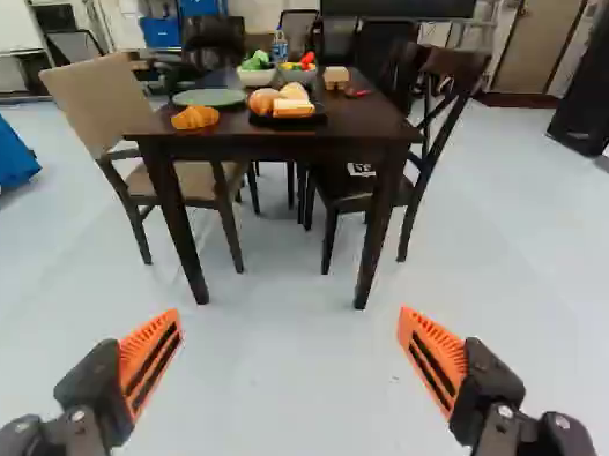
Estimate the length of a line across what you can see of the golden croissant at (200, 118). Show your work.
Real span ~ 12.6 cm
Endpoints: (171, 118), (218, 118)
Apparent span = 218 - 171 = 47 px
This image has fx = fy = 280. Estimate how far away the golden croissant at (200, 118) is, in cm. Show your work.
Distance = focal length * real span / apparent span = 280 * 12.6 / 47 = 75.1 cm
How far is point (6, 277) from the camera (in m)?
1.354
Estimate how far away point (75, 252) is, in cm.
149.3
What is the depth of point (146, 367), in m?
0.137
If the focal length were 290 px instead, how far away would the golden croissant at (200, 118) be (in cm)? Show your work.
Distance = focal length * real span / apparent span = 290 * 12.6 / 47 = 77.7 cm
